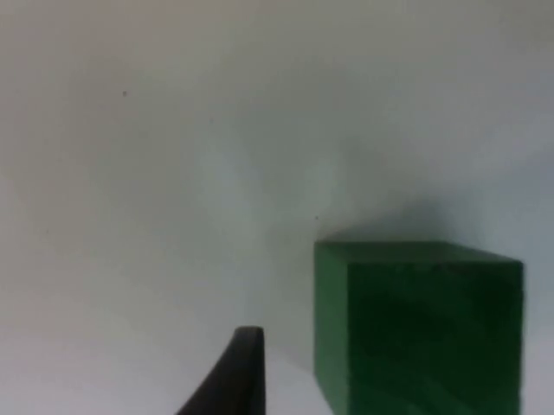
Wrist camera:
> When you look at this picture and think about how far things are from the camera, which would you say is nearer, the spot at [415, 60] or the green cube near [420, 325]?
green cube near [420, 325]
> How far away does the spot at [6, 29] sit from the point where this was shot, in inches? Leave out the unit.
6.9
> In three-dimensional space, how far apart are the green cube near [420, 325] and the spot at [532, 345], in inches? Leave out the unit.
3.2
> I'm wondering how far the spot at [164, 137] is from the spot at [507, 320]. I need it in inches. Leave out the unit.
4.7
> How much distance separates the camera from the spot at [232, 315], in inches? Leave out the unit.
7.3
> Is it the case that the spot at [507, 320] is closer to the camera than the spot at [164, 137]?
Yep.
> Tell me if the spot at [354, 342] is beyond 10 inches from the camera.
Nope.
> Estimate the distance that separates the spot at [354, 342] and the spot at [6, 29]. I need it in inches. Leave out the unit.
5.8
